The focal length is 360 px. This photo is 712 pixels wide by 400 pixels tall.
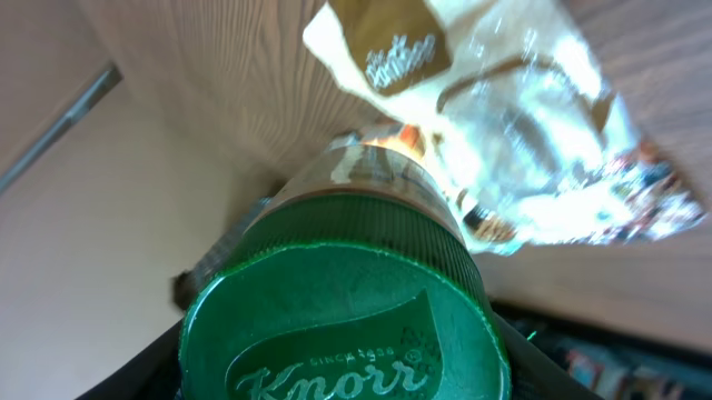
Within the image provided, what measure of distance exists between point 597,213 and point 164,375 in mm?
229

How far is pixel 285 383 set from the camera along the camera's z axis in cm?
7.2

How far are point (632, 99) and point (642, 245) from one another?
0.449ft

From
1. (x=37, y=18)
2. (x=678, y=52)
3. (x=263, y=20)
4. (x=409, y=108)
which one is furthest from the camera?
(x=37, y=18)

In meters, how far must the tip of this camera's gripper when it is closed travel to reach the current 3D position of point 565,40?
0.150

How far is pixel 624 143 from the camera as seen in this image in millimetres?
178

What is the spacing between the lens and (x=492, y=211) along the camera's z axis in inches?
10.71

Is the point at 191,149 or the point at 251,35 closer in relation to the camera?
the point at 251,35

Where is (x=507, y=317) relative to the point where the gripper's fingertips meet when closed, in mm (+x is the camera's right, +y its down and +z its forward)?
(231, 143, 441)

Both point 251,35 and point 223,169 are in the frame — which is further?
point 223,169

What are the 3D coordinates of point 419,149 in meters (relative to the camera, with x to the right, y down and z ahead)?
(0.051, -0.037, 0.277)

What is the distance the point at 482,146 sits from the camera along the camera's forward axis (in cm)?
21.6

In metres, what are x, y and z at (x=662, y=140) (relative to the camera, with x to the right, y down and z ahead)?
(0.150, -0.028, 0.173)

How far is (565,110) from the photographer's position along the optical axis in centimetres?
17.5

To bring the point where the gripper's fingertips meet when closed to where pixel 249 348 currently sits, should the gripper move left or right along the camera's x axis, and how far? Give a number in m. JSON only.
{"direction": "left", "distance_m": 0.020}

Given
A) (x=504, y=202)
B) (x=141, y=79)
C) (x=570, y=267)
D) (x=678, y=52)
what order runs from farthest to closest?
(x=141, y=79) → (x=570, y=267) → (x=504, y=202) → (x=678, y=52)

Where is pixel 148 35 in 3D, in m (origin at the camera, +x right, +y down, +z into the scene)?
(-0.251, -0.201, 0.440)

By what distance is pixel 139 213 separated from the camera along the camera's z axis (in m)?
0.866

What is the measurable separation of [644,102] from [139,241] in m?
0.962

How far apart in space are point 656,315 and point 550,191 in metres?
0.223

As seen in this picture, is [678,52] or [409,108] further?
[409,108]

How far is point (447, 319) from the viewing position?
6.7 centimetres

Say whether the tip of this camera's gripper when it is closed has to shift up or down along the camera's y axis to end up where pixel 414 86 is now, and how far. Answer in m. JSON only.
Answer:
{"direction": "up", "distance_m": 0.095}

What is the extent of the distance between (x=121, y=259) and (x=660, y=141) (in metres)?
0.976

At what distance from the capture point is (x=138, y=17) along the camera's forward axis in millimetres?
409

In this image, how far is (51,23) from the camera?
54.0 centimetres

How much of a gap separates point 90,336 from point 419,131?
2.976 ft
